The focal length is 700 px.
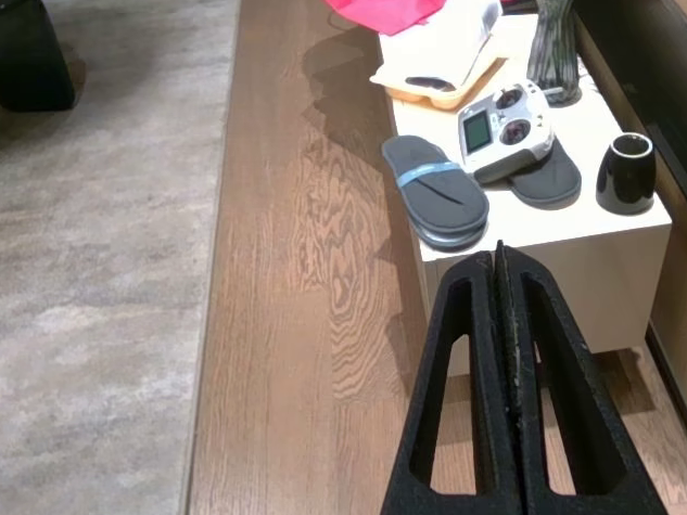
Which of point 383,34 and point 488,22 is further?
point 383,34

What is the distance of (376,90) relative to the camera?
2.098 meters

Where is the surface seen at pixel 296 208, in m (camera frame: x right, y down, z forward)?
(-0.118, -0.123, 1.773)

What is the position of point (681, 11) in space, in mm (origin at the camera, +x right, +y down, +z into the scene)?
(514, -381, 1028)

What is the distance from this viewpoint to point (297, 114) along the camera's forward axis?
2.067m

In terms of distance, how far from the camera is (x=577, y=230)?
3.345ft

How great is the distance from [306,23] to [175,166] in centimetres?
81.4

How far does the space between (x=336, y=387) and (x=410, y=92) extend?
57.7 centimetres

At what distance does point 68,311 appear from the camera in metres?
1.632

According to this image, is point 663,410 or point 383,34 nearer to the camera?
point 663,410

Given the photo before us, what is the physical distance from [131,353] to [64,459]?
0.252 m

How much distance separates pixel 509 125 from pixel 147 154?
48.35 inches

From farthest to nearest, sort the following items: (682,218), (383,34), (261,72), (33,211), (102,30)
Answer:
(102,30)
(261,72)
(33,211)
(383,34)
(682,218)

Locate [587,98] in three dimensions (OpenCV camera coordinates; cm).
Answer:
(44.8, -29.9, 126.1)

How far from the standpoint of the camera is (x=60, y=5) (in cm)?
281.3

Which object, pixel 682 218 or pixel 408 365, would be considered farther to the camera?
pixel 408 365

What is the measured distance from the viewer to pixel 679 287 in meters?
1.136

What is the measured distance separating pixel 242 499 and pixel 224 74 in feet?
4.824

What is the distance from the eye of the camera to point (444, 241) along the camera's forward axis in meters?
1.018

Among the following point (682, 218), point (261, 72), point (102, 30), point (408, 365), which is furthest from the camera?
point (102, 30)

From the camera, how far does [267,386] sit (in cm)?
139.5

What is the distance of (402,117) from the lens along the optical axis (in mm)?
1275

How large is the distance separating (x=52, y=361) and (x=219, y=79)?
3.584 ft
